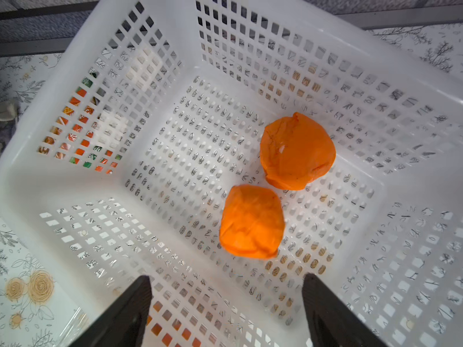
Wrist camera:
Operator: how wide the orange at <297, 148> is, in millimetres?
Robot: 66mm.
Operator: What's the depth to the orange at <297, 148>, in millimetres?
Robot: 180mm.
